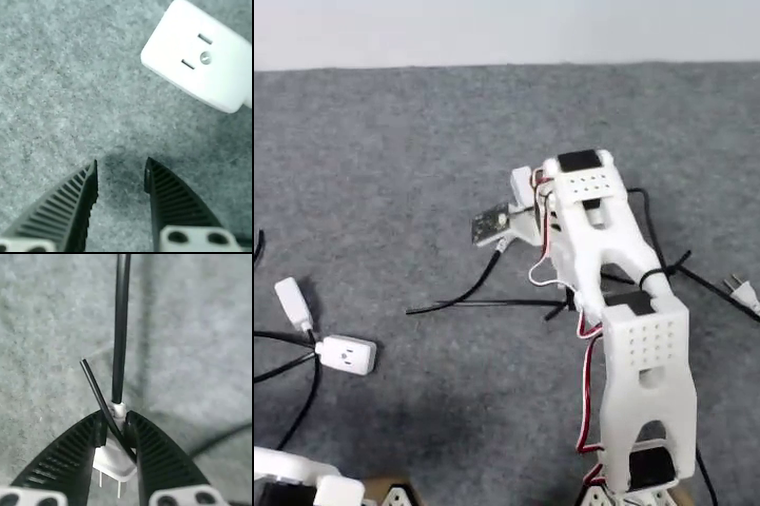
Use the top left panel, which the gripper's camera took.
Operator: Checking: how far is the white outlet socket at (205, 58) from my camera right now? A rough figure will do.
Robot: Around 10 centimeters.
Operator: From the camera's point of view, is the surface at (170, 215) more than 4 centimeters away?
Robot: yes
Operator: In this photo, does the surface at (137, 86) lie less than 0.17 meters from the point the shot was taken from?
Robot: yes
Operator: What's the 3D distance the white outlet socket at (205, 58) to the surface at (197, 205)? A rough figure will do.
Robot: The distance is about 6 centimeters.
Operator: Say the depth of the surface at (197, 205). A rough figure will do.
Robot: About 9 centimeters.
